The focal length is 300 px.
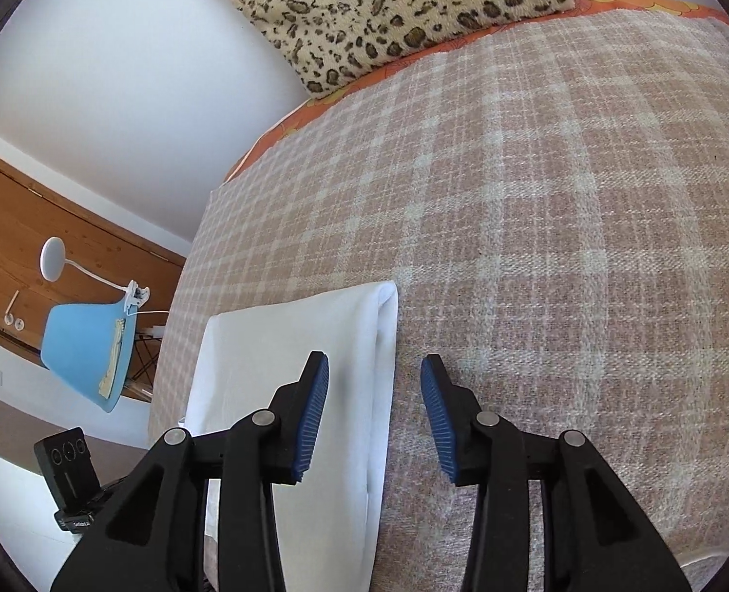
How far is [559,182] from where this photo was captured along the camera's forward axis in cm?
10.7

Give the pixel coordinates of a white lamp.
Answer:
(58, 261)

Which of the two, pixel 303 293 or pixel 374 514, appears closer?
pixel 374 514

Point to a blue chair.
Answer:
(87, 348)

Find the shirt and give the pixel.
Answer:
(292, 368)

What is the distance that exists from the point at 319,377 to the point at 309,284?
0.105m

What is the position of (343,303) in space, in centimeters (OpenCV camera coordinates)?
(-1.1, 0.4, 15.3)

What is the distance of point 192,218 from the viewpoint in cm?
118.9

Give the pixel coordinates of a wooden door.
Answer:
(38, 236)

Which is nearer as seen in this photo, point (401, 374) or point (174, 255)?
point (401, 374)

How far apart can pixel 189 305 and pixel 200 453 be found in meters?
0.403

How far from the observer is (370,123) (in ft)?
0.743

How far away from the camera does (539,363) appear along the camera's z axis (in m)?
0.095

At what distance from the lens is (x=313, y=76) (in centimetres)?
31.2

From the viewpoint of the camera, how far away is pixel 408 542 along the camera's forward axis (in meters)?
0.097

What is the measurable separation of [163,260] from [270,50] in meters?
1.474

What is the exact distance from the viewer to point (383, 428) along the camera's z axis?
12.5 centimetres

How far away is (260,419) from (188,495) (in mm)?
32

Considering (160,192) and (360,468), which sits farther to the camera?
(160,192)

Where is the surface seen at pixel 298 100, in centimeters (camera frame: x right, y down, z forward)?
(-12.7, -36.7, 47.0)

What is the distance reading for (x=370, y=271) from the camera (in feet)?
0.548
